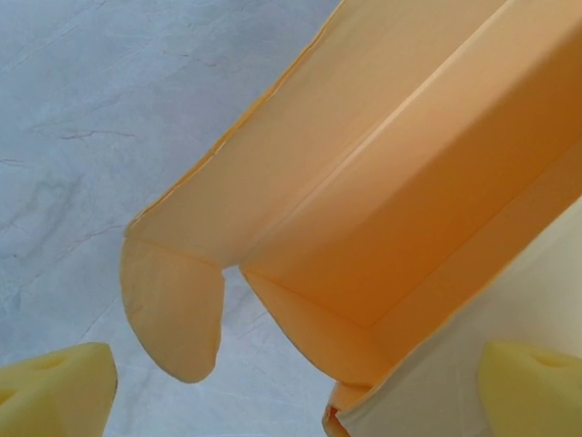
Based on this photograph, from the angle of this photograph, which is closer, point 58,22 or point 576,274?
point 576,274

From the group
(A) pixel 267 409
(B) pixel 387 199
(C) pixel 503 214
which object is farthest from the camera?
(A) pixel 267 409

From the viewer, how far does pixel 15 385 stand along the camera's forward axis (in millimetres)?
71

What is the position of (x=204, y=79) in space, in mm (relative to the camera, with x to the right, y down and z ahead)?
(-49, -79, 225)

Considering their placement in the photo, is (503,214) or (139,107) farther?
(139,107)

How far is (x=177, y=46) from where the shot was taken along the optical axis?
0.231 m

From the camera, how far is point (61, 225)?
9.46 inches

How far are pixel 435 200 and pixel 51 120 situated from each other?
0.231 metres

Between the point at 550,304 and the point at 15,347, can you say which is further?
the point at 15,347

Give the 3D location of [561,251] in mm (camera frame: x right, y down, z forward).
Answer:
(60, 7, 88)

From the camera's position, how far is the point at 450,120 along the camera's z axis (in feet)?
0.447

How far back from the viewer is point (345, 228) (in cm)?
14.8

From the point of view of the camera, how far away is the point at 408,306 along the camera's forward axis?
0.630 feet

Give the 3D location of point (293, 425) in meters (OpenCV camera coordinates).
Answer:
(0.001, 0.104, 0.202)

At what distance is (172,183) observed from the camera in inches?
8.90

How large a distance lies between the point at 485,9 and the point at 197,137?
0.156 meters

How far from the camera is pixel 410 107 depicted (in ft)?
0.410

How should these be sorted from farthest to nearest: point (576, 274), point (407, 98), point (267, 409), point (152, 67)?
point (152, 67) → point (267, 409) → point (407, 98) → point (576, 274)

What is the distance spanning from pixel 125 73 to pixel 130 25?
0.098ft

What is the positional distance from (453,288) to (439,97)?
97 millimetres

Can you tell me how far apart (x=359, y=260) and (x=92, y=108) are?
187 mm

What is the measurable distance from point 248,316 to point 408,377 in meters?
0.131

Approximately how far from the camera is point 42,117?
249 mm
